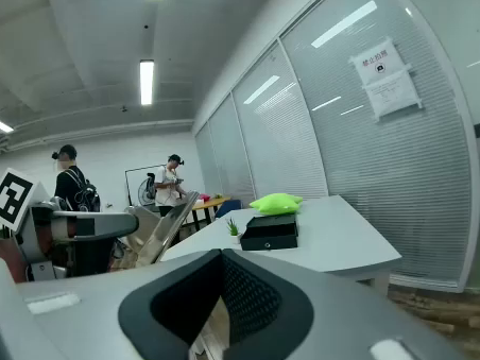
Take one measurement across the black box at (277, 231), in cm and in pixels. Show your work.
Actual size: about 25.1 cm
Edges: (244, 235), (298, 230)
Apparent size = sqrt((298 - 244)^2 + (235 - 230)^2) = 54 px
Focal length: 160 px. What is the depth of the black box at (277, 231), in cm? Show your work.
Depth = focal length * actual size / apparent size = 160 * 25.1 / 54 = 74.4 cm
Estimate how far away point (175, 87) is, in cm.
343.2
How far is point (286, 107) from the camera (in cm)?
146.4
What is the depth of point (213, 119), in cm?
292.2
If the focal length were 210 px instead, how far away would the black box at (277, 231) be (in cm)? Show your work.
Depth = focal length * actual size / apparent size = 210 * 25.1 / 54 = 97.6 cm
